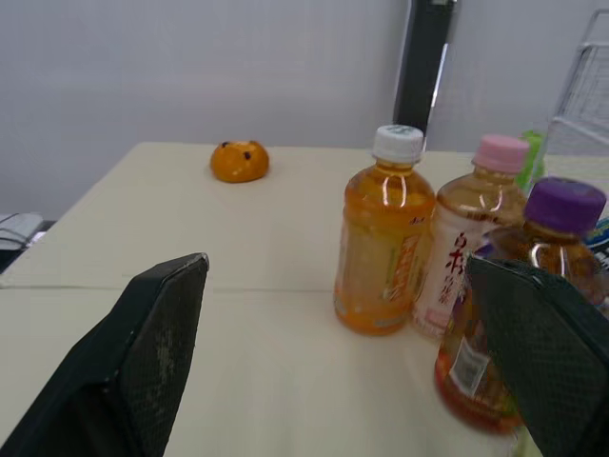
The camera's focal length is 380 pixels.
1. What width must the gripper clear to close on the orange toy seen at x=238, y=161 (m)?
0.058
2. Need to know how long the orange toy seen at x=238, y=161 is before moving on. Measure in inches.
3.2
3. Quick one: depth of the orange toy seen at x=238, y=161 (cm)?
51.8
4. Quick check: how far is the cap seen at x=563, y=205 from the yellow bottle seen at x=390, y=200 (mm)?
94
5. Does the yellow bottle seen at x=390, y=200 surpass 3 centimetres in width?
yes
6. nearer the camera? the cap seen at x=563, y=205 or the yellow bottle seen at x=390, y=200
cap
